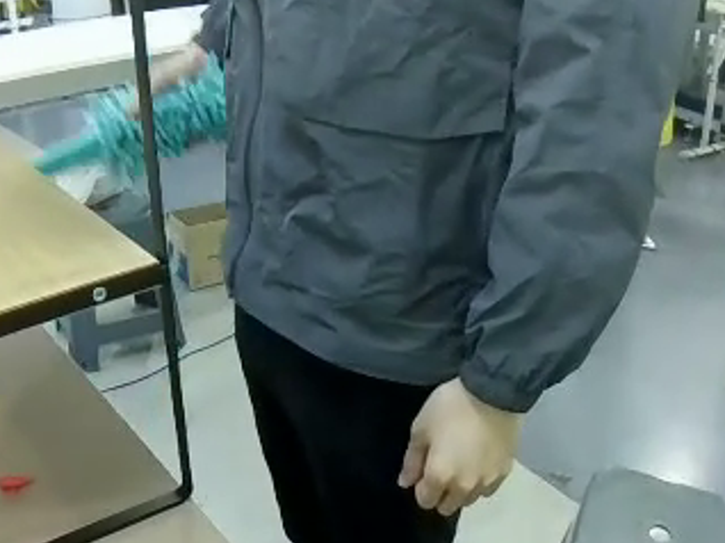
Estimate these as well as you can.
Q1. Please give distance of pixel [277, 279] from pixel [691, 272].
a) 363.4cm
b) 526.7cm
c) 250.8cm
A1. c

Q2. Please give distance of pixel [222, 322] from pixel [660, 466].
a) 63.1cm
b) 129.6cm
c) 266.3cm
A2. b

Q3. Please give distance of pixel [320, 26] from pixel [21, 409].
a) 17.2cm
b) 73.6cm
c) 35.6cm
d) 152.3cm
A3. c

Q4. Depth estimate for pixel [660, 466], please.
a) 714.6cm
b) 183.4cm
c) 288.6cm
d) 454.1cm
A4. b

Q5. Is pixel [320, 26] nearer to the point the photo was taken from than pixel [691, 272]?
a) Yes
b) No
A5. a

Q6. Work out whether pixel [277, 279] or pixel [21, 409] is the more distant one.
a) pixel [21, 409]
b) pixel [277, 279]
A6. b

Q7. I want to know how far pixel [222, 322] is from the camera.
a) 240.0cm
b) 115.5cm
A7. a

